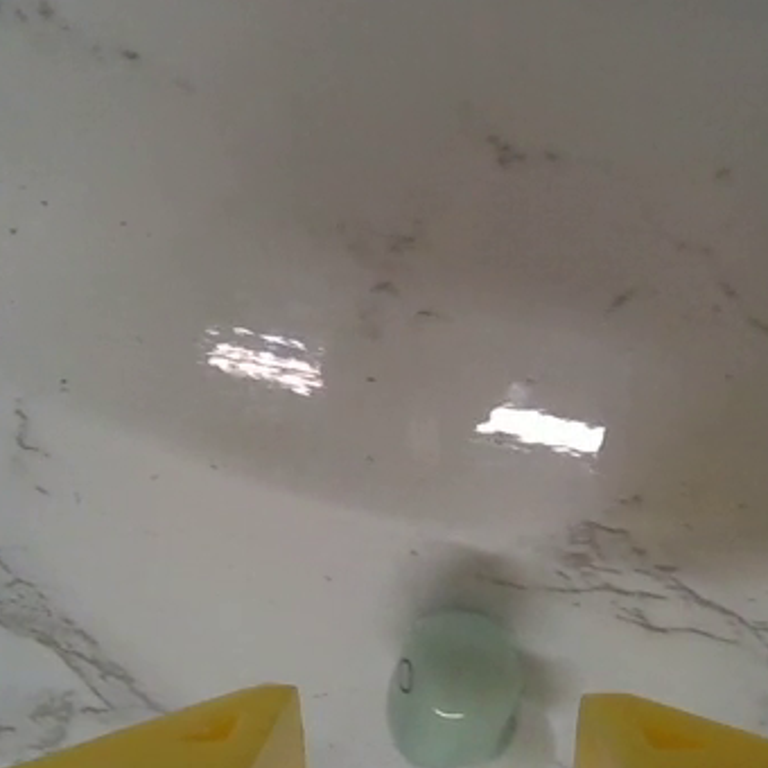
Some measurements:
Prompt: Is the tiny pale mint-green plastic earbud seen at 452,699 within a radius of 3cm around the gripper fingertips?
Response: yes

